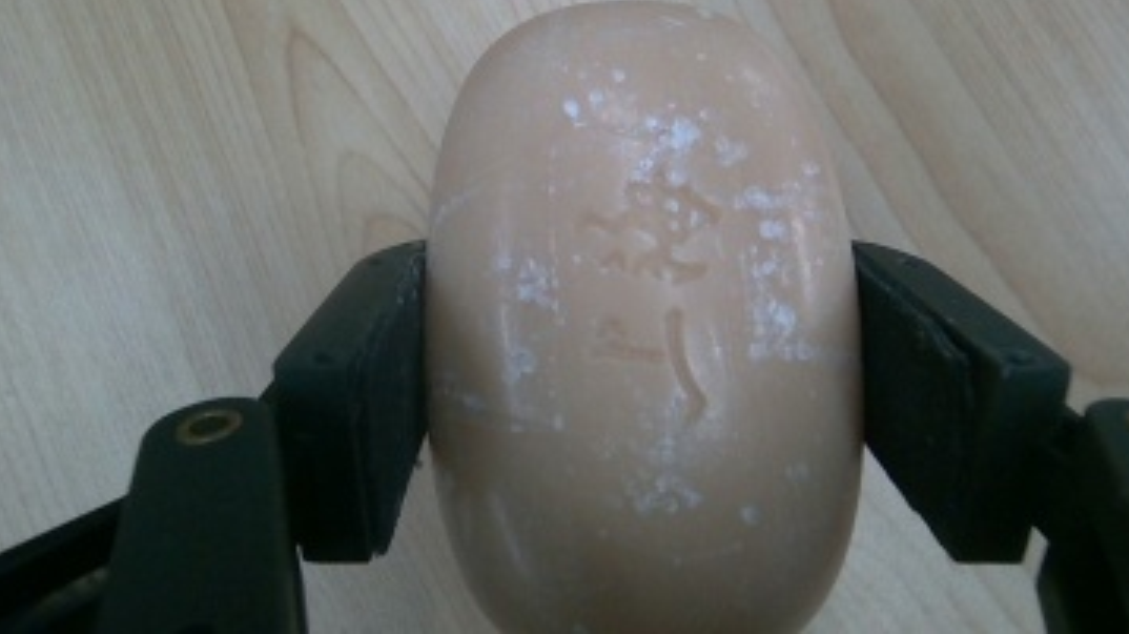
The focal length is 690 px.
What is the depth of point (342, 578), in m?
0.131
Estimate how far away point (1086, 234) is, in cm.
14.9
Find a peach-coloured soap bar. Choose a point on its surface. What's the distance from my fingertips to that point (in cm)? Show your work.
Where the fingertips would meet: at (636, 295), depth: about 11.2 cm
Peach-coloured soap bar: at (644, 386), depth: about 7.4 cm
Ahead = object depth - fingertip depth = 7.4 - 11.2 = -3.8 cm
Right of the fingertips: about -0.2 cm
Down from the fingertips: about 0.8 cm
Straight-line distance = sqrt(ahead^2 + right^2 + down^2) = sqrt((-3.8)^2 + (-0.2)^2 + 0.8^2) = 3.9 cm
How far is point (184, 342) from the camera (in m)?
0.138
